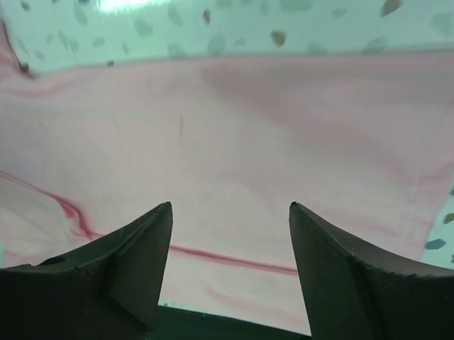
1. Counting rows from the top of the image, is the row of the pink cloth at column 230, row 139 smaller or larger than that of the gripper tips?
Smaller.
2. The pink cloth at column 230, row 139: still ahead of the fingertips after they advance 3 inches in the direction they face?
Yes.
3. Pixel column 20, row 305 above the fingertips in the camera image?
No.
